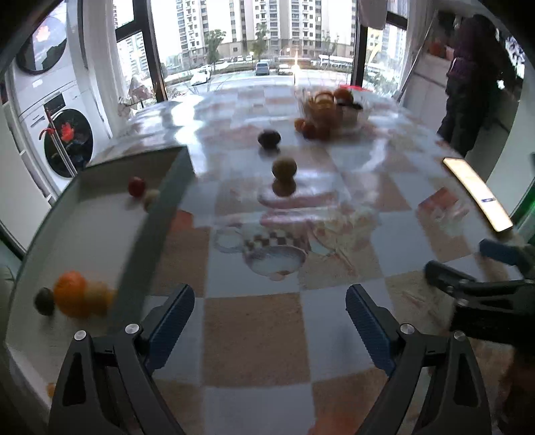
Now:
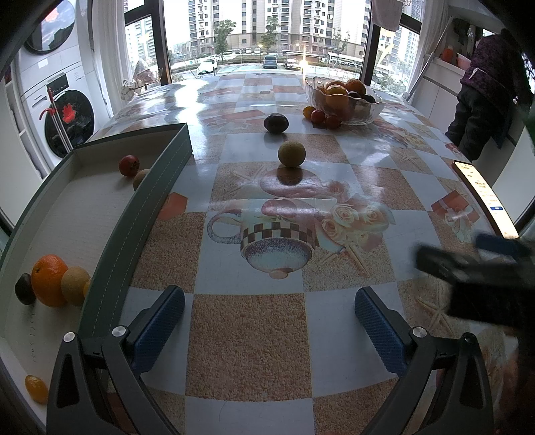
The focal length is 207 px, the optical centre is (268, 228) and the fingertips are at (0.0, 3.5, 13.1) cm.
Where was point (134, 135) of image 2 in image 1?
[137, 157]
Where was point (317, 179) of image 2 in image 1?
[309, 190]
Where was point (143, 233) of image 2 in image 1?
[156, 248]
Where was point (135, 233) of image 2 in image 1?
[149, 248]
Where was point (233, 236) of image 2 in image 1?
[236, 246]
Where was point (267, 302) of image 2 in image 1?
[268, 301]
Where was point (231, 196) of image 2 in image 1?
[232, 210]
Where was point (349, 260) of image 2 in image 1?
[339, 261]
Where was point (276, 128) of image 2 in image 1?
[269, 144]
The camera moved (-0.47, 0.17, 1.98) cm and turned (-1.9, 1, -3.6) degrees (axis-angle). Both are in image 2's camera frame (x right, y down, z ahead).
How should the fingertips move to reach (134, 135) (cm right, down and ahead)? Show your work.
In image 1: (137, 157)
Lens distortion: too large to triangulate
Estimated depth ≈ 18.3 cm
Right of the camera ≈ -15.5 cm
Down from the camera ≈ -10.7 cm
From the fingertips = (right, down, depth) - fingertips = (-15.5, -10.7, 18.3) - (0.0, 3.5, 13.1) = (-15.5, -14.2, 5.2) cm
Between the fingers? no
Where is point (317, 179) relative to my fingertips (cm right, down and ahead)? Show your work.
In image 1: (309, 190)
Lens distortion: small
Without the rotation = (309, 190) rotated by (1.9, -1, 3.6) degrees = (308, 186)
Parallax in x = 308 - 317 = -9 px, too small to triangulate
Estimated depth ≈ 17.5 cm
Right of the camera ≈ 4.3 cm
Down from the camera ≈ -4.3 cm
From the fingertips = (right, down, depth) - fingertips = (4.3, -4.3, 17.5) - (0.0, 3.5, 13.1) = (4.3, -7.8, 4.4) cm
Between the fingers? no
